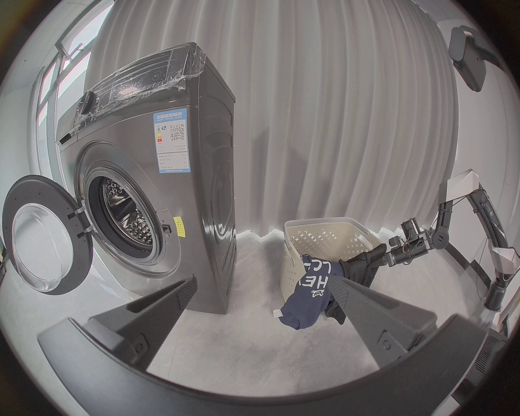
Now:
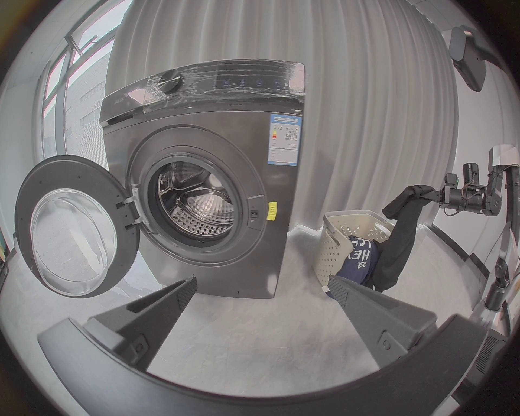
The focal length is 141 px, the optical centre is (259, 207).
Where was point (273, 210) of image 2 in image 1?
[181, 226]
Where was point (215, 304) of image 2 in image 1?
hidden
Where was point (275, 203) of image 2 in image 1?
[179, 218]
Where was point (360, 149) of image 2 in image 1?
[340, 145]
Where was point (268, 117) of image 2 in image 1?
[151, 118]
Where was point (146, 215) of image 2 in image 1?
[95, 224]
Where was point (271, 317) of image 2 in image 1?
[220, 334]
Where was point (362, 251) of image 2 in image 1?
[317, 277]
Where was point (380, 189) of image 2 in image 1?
[368, 191]
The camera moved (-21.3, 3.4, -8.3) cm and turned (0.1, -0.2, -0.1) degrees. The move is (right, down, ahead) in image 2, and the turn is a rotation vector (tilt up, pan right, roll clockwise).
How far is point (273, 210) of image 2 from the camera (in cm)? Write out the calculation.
Same point in image 1: (181, 226)
Lens distortion: too large to triangulate
Depth ≈ 37.6 cm
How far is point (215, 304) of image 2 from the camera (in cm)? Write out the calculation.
Same point in image 1: hidden, so can't triangulate
Depth ≈ 56.9 cm
